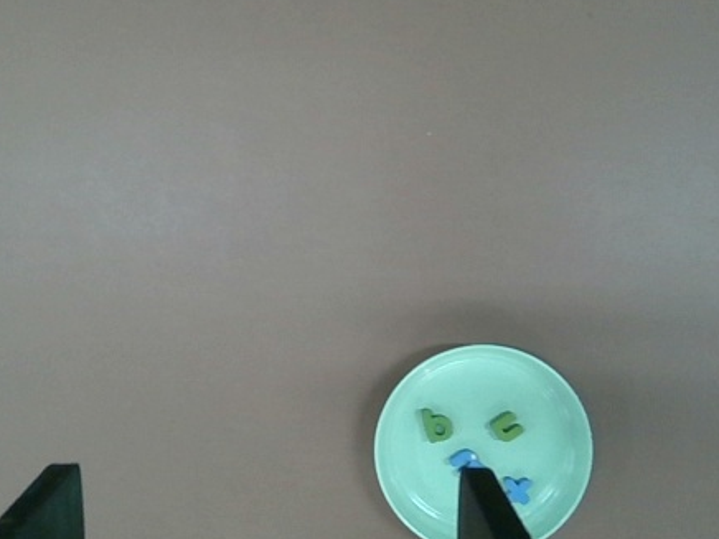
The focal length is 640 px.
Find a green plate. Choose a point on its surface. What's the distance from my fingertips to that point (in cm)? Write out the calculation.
Where the fingertips would meet: at (270, 504), depth ≈ 16.4 cm
Green plate: at (493, 407), depth ≈ 61.3 cm
Ahead = object depth − fingertip depth = 61.3 − 16.4 = 44.9 cm
Right of the fingertips ≈ 18.7 cm
Down from the fingertips ≈ 7.7 cm
Total distance = √(ahead² + right² + down²) = √(44.9² + 18.7² + 7.7²) = 49.2 cm
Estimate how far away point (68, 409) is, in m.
0.635
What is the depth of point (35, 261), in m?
0.633
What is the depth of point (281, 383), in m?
0.626
